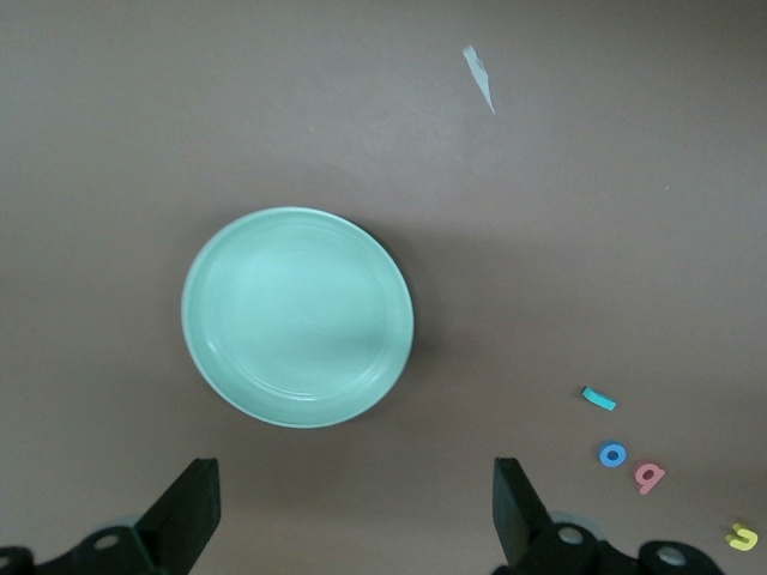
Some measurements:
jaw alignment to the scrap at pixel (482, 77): 3 inches right, 9 inches up.
